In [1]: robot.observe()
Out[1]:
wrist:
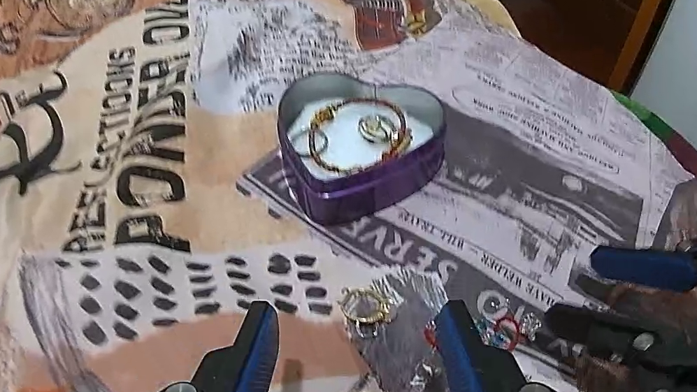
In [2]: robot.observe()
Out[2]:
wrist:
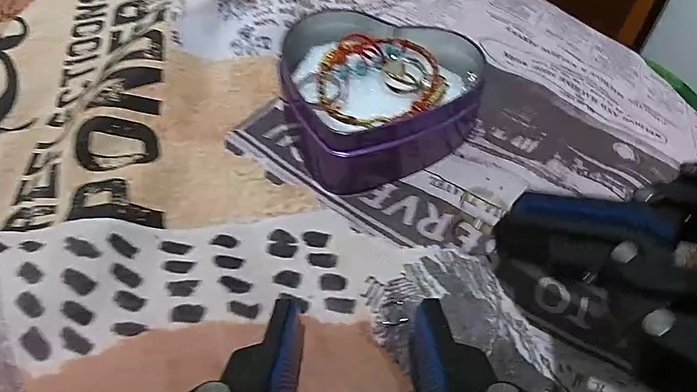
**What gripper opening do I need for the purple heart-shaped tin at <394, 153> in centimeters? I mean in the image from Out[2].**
about 8.8 cm

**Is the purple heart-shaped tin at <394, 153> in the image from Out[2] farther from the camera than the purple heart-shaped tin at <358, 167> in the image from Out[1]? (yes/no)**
no

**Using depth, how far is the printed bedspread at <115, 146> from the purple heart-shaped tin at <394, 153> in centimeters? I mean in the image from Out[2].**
about 11.9 cm

